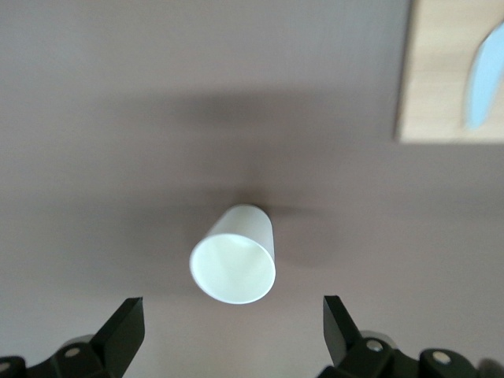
Operator: Where does the nearer-at-hand white cup at x=228, y=257 sit, left or right, with respect to the gripper?
Robot: Left.
Operator: 10 in forward along the gripper axis — would that still leave it short of the nearer-at-hand white cup at x=228, y=257?
Robot: Nope.
